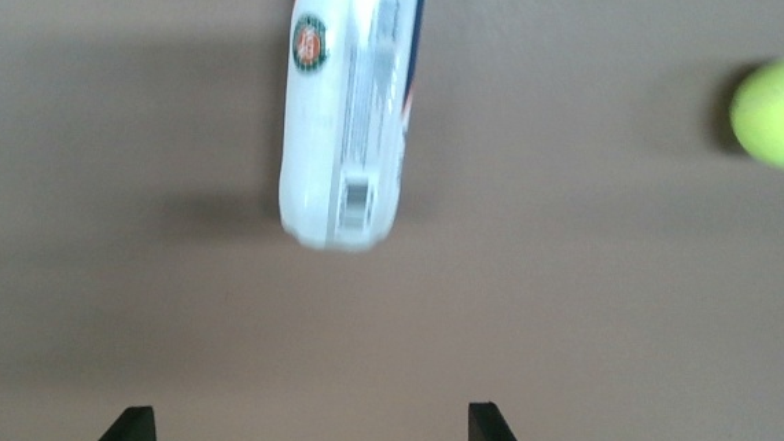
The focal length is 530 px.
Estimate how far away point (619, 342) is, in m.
0.42
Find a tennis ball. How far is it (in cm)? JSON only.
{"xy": [758, 103], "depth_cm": 32.0}
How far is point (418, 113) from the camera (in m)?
0.36
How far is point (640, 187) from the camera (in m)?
0.38
